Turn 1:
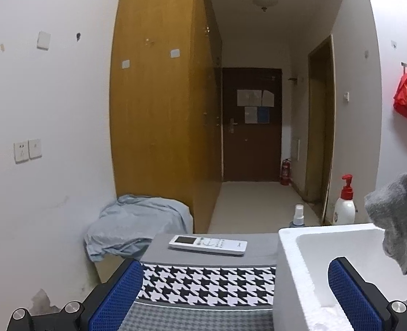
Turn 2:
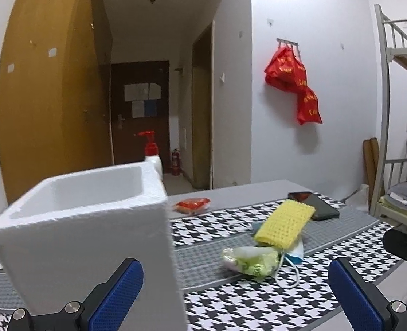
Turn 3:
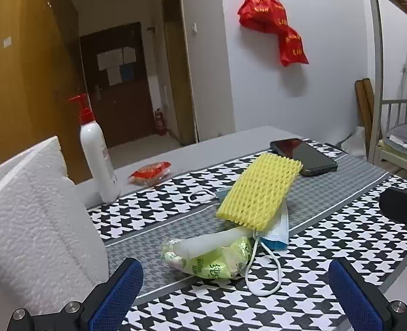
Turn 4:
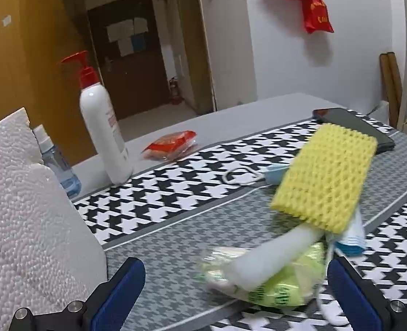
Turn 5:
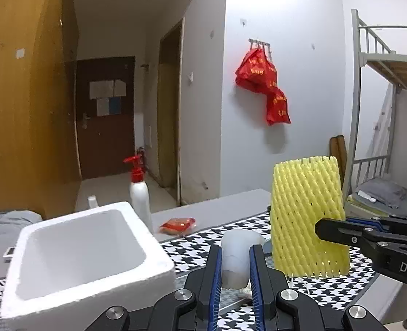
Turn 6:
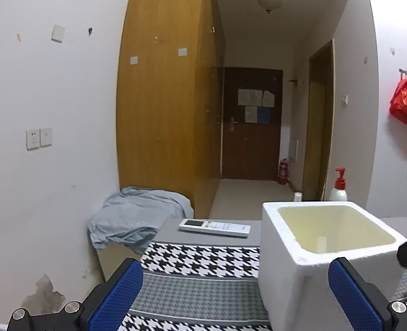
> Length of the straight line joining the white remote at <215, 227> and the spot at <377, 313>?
Roughly 1.8 feet
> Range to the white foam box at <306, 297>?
Roughly 0.6 feet
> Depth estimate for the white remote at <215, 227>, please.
Roughly 1.9 feet
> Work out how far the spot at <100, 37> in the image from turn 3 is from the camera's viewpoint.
Roughly 9.8 feet
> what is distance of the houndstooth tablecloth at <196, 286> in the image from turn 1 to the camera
Roughly 1.3 feet
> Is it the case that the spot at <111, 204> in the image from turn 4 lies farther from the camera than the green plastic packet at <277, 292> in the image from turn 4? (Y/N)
Y
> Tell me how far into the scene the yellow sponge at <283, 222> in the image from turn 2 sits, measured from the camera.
Roughly 1.2 feet
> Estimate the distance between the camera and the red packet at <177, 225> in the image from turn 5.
Roughly 1.7 feet
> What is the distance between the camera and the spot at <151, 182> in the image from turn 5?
Roughly 10.9 feet
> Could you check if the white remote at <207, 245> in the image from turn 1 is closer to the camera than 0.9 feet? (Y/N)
N
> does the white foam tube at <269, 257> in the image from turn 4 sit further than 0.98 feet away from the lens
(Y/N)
N
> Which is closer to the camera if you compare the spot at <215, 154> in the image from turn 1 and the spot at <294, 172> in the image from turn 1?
The spot at <215, 154> in the image from turn 1
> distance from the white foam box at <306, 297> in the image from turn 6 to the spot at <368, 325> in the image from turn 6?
Roughly 0.5 feet
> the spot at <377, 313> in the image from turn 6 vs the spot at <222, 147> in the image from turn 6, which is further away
The spot at <222, 147> in the image from turn 6
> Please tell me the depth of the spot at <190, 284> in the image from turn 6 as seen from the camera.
Roughly 1.2 feet
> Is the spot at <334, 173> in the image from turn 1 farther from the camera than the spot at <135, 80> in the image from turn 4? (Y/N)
N
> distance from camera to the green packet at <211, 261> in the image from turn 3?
Roughly 0.6 feet
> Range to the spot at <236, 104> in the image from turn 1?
Roughly 12.4 feet
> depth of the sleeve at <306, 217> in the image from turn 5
Roughly 0.6 feet
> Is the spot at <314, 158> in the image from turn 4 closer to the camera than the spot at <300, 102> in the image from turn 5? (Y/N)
Y
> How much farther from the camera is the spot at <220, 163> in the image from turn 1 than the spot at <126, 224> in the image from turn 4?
11.2 feet
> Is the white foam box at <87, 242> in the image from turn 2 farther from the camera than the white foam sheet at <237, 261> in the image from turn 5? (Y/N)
Y
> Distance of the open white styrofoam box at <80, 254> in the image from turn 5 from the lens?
Roughly 0.9 feet
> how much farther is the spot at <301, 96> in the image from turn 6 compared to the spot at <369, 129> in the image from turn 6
Roughly 5.5 feet
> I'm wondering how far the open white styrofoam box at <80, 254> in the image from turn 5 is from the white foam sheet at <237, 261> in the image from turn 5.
Roughly 0.9 feet
